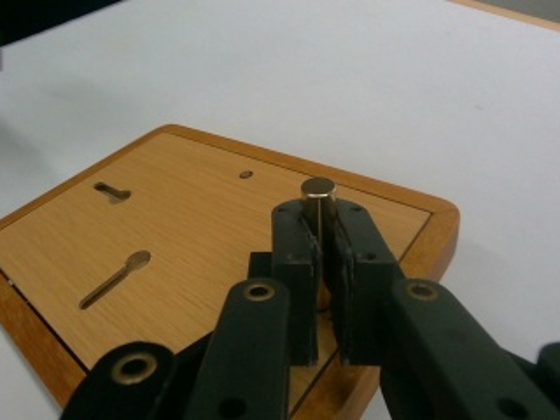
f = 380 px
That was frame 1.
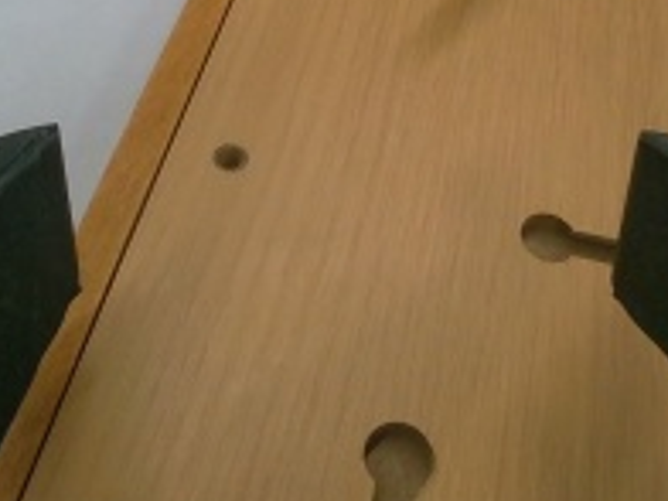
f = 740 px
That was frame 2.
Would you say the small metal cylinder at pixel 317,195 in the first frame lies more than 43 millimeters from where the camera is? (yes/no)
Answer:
yes
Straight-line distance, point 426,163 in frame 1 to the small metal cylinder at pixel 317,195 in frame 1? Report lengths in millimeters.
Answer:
143 millimeters
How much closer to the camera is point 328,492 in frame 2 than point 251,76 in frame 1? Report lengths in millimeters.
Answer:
178 millimeters
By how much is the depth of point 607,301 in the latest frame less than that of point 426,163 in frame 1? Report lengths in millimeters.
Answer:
90 millimeters
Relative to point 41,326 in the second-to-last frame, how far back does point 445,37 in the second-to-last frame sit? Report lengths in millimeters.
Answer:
164 millimeters
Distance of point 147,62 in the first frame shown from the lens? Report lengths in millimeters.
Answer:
308 millimeters
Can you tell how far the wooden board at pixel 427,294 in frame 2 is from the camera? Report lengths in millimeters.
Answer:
123 millimeters
